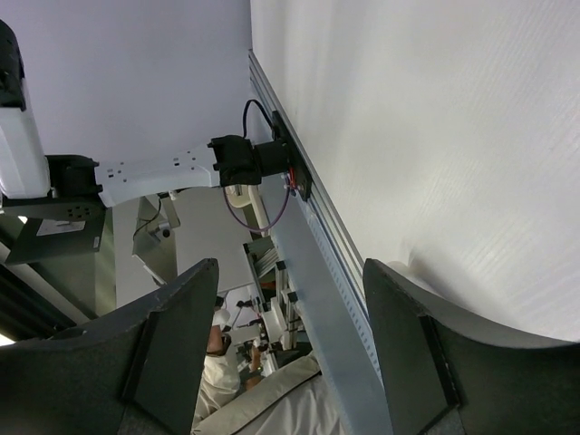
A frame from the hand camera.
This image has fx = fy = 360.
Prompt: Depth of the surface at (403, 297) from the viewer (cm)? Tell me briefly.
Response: The camera is 9.9 cm from the surface at (403, 297).

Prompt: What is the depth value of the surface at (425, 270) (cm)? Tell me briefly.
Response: Its depth is about 34.2 cm.

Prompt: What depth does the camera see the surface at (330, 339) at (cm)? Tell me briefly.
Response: 76.5 cm.

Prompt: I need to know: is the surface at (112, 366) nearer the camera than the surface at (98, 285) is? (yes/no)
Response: Yes.

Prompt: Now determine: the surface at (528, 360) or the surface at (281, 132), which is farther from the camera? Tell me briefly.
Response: That would be the surface at (281, 132).

